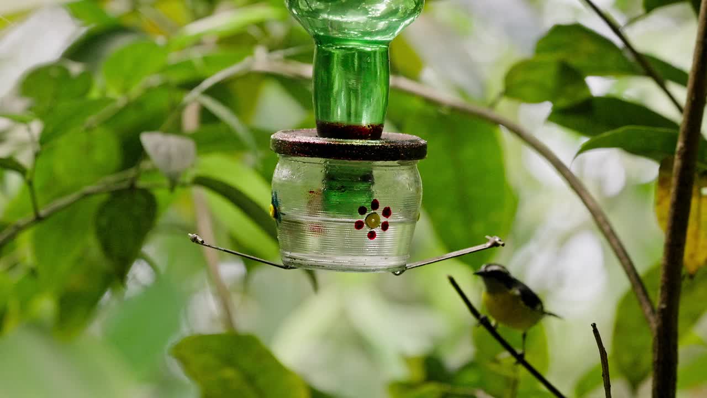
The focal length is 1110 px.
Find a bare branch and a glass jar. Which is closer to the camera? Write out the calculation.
Bare branch: at (524, 137), depth ≈ 79.0 cm
Glass jar: at (346, 200), depth ≈ 58.6 cm
Compare the depths: 58.6 < 79.0
Closer: glass jar
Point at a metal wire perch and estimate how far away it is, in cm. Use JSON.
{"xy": [409, 266], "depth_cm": 58.8}
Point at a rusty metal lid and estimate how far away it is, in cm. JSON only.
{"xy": [348, 146], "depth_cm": 55.6}
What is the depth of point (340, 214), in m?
0.585
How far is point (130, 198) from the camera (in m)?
0.814
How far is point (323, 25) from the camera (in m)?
0.597
